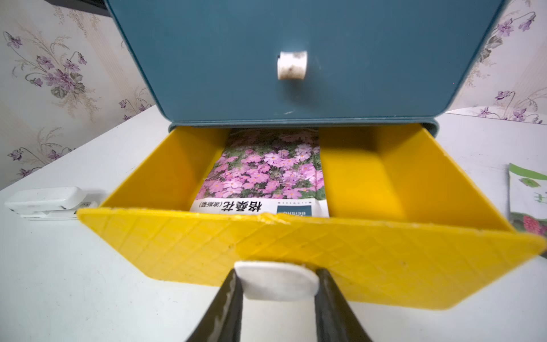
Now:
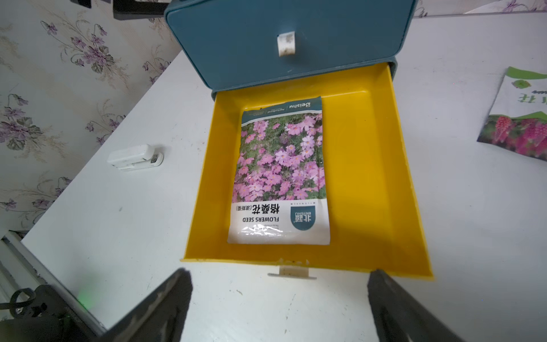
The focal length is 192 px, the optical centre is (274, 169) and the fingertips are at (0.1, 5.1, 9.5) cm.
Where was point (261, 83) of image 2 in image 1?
[243, 123]
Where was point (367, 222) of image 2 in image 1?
out of view
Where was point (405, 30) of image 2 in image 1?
[457, 89]
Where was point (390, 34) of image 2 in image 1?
[438, 89]
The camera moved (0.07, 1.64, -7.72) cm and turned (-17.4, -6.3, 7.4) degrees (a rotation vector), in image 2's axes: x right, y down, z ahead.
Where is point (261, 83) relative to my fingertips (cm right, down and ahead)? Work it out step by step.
Same point in image 1: (243, 123)
Lens distortion: small, but non-square pixels can throw off triangulation
Estimated depth ≈ 19.5 cm
Right of the camera ≈ -1.4 cm
Down from the camera ≈ -8.1 cm
Offset = (right, down, depth) − fingertips = (-1.4, -8.1, 19.5) − (0.1, 5.1, 9.5) = (-1.5, -13.2, 10.0) cm
If I closed now, would that point be between the fingertips? no
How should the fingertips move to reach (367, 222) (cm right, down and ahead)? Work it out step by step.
Same point in image 1: out of view, so can't triangulate
Estimated depth ≈ 18.9 cm
Right of the camera ≈ 9.2 cm
Down from the camera ≈ 4.8 cm
Offset = (right, down, depth) − fingertips = (9.2, 4.8, 18.9) − (0.1, 5.1, 9.5) = (9.1, -0.3, 9.4) cm
If I closed now, would that point be between the fingertips? no
